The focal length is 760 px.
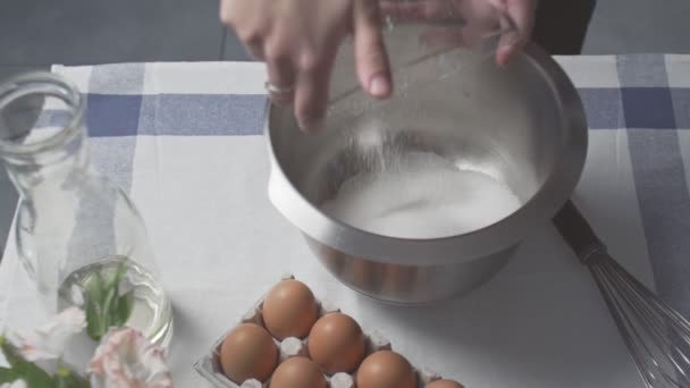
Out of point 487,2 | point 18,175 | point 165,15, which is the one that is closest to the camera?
point 18,175

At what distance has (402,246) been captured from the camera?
510 mm

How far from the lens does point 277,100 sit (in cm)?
56

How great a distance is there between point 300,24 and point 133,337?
25cm

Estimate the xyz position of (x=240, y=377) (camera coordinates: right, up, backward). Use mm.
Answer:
(-76, -132, -550)

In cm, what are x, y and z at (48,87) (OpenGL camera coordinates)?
(-19, 7, -49)

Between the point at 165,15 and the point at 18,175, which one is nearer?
the point at 18,175

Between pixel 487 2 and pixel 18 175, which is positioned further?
pixel 487 2

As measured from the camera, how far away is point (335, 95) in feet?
2.02

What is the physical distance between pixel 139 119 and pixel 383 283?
0.34 meters

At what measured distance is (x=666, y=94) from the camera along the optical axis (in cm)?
78

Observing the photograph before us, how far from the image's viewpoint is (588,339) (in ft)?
2.04

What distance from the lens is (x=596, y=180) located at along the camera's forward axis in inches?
28.3

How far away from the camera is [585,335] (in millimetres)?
624

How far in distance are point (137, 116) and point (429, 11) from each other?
1.06 feet

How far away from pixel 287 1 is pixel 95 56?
3.19 ft

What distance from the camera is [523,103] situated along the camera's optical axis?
65 centimetres

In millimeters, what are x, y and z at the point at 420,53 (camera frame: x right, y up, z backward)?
(61, 113, -612)

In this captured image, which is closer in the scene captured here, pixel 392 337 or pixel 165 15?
pixel 392 337

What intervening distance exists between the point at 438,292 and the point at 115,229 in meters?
0.25

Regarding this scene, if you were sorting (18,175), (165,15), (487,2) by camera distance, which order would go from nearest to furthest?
(18,175)
(487,2)
(165,15)

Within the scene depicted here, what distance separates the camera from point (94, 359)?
0.40 meters

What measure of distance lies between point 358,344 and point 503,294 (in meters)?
0.15
